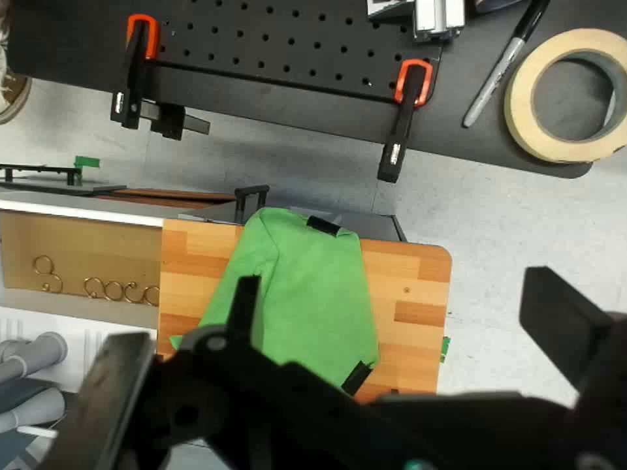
[request] Not the pixel distance, the real one: how far is the spot at pixel (493, 323) from the spot at pixel (356, 82)? Give it in centimeters. Number only.
[reply] 92.1
[request] Using depth, how far is the spot at pixel (546, 344) from the spot at pixel (531, 106)? Give it in centimeters. Number only.
[reply] 32.5
[request] Need to know the nearer one: the spot at pixel (104, 367) or the spot at pixel (356, 82).
[reply] spot at pixel (104, 367)
[request] Please tell me whether the spot at pixel (505, 386) or the spot at pixel (546, 344) is farther from the camera.
[reply] spot at pixel (505, 386)
